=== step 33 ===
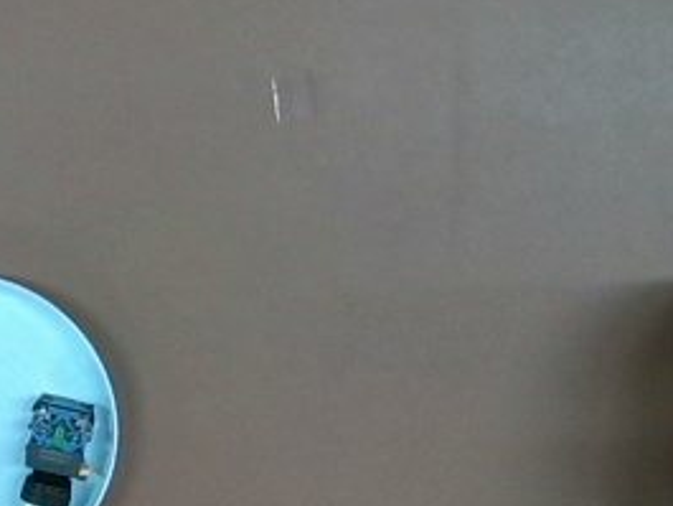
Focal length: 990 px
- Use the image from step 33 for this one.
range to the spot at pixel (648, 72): 0.61 m.
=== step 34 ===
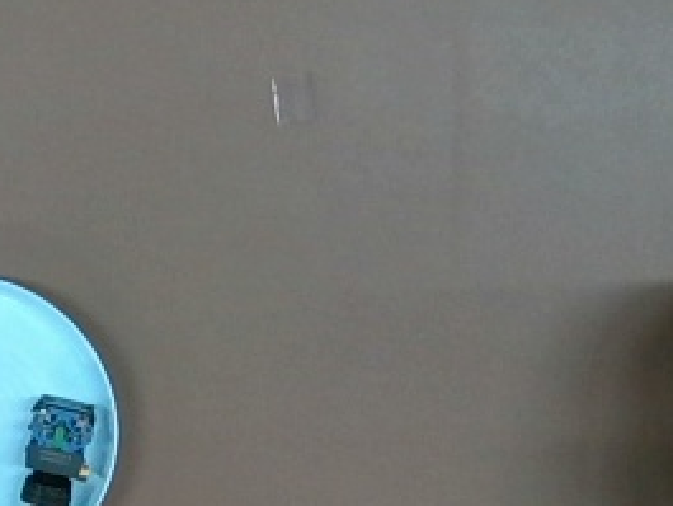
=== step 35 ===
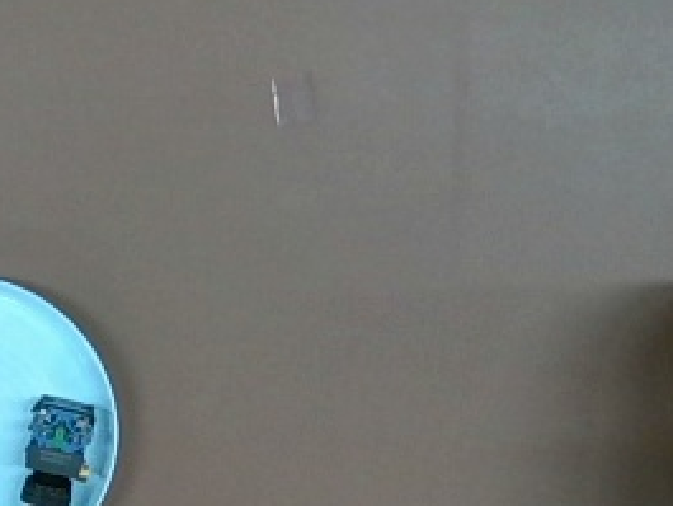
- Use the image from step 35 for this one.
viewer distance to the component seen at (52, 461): 0.54 m.
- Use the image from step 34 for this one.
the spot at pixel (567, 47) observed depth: 0.60 m.
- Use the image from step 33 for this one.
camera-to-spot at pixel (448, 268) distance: 0.60 m.
